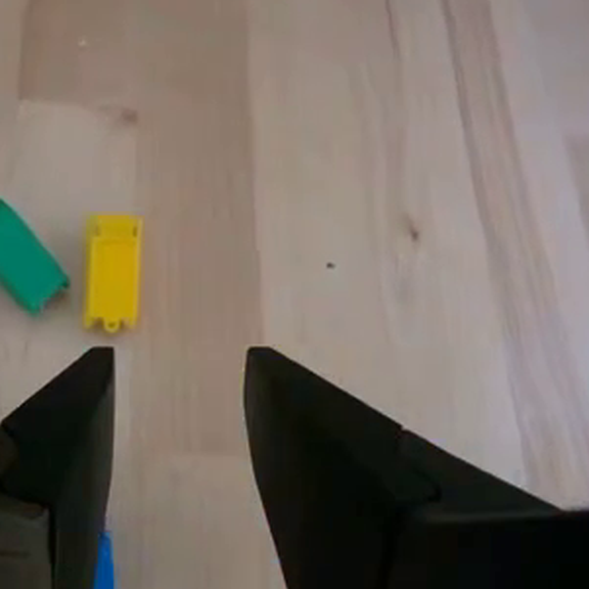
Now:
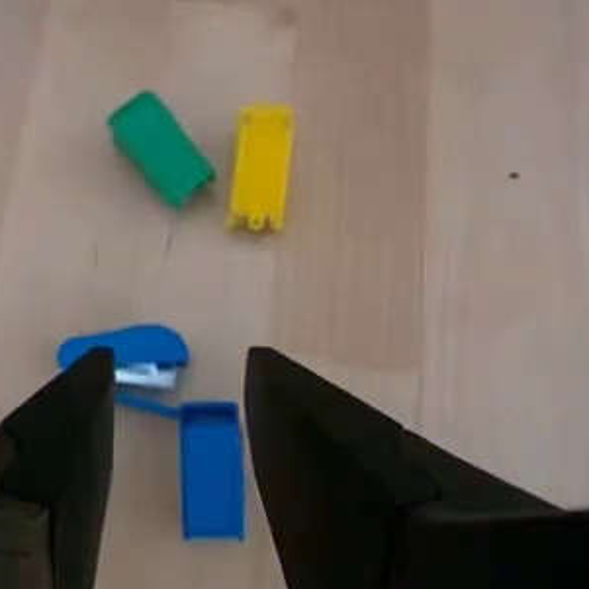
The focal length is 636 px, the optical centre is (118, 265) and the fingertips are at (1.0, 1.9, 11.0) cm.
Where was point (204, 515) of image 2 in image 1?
out of view
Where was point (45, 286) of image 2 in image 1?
out of view
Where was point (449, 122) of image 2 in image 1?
[274, 219]
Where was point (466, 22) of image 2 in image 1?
[283, 126]
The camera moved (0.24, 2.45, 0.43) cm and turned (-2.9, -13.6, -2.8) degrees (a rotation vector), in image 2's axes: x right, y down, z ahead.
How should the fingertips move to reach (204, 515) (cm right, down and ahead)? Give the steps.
Same point in image 1: out of view, so can't triangulate
Depth by eye ≈ 17.3 cm
Right of the camera = (x − centre x) × depth ÷ focal length = (204 − 118) × 17.3 ÷ 636 = 2.3 cm
Down from the camera = (y − centre y) × depth ÷ focal length = (515 − 265) × 17.3 ÷ 636 = 6.8 cm
From the fingertips = (right, down, depth) − fingertips = (2.3, 6.8, 17.3) − (1.0, 1.9, 11.0) = (1.3, 4.9, 6.3) cm
Would the fingertips close on that exact spot? no
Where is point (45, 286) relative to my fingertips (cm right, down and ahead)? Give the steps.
Same point in image 1: out of view, so can't triangulate
Depth by eye ≈ 21.3 cm
Right of the camera = (x − centre x) × depth ÷ focal length = (45 − 118) × 21.3 ÷ 636 = -2.4 cm
Down from the camera = (y − centre y) × depth ÷ focal length = (286 − 265) × 21.3 ÷ 636 = 0.7 cm
From the fingertips = (right, down, depth) − fingertips = (-2.4, 0.7, 21.3) − (1.0, 1.9, 11.0) = (-3.4, -1.2, 10.3) cm
Would the fingertips close on that exact spot? no
